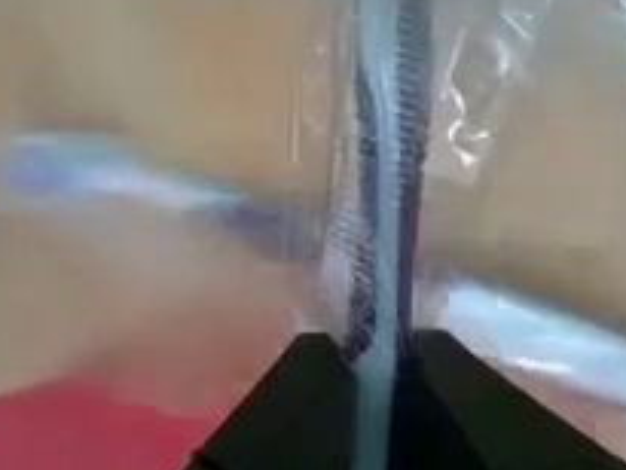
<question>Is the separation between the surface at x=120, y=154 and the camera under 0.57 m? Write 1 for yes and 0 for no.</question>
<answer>1</answer>
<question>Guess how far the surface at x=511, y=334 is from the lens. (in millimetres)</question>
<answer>I'd estimate 189 mm.</answer>
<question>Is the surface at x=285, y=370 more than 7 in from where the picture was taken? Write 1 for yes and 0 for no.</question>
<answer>0</answer>
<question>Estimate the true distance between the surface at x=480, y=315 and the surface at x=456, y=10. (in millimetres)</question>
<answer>Straight line: 58 mm.</answer>
